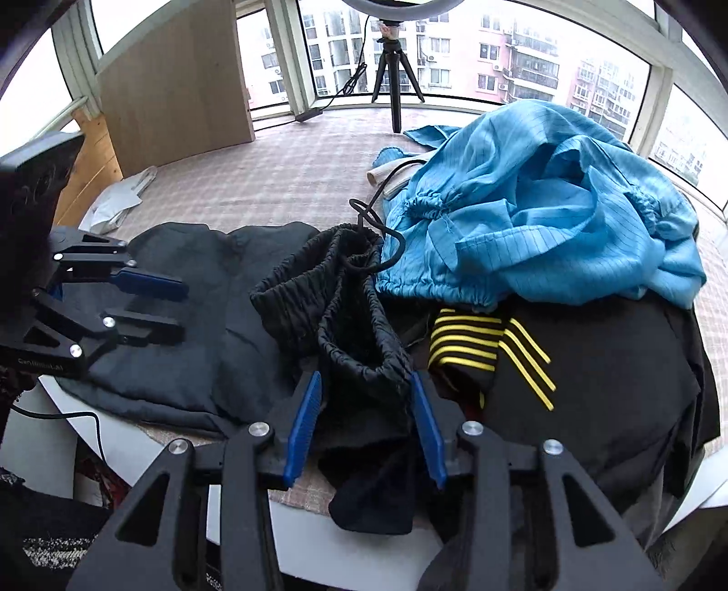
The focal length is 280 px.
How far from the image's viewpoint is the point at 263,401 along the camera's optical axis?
7.10 inches

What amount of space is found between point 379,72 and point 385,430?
1.847ft

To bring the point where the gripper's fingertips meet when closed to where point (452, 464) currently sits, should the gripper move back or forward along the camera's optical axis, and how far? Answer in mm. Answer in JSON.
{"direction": "back", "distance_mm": 66}

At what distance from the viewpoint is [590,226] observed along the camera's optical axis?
0.346 ft

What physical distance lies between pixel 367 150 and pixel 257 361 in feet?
1.180

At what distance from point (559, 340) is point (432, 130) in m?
0.412

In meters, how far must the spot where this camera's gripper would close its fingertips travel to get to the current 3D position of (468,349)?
0.056

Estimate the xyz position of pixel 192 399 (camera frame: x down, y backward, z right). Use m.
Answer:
(0.081, -0.184, -0.138)

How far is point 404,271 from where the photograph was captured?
185mm

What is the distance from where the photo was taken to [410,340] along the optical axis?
0.183m

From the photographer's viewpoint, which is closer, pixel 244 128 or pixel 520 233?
pixel 520 233

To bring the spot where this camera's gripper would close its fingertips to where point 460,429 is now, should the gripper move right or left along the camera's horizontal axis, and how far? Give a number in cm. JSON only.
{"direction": "right", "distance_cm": 2.8}

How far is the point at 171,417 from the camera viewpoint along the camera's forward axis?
0.579 ft

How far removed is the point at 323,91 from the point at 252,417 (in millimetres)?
670

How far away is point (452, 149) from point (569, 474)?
0.277 meters

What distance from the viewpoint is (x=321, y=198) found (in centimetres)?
34.3

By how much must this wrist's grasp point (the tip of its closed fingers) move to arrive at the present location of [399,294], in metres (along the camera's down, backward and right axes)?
(-0.040, -0.046, 0.021)

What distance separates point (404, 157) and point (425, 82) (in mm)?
313

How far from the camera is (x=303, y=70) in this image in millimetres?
445

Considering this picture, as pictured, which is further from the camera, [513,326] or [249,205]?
[249,205]

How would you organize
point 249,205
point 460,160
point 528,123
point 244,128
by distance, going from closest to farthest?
point 528,123 → point 460,160 → point 249,205 → point 244,128

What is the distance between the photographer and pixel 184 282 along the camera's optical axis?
25.0 cm

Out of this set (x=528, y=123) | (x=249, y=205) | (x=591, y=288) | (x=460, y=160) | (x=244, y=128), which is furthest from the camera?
(x=244, y=128)

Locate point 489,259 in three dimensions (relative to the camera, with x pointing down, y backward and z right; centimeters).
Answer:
(-2.0, -12.6, 6.2)

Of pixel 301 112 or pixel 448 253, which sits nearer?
pixel 448 253

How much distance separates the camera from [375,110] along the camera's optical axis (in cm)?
49.9

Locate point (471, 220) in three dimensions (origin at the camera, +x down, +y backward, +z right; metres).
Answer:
(-0.045, -0.147, 0.062)
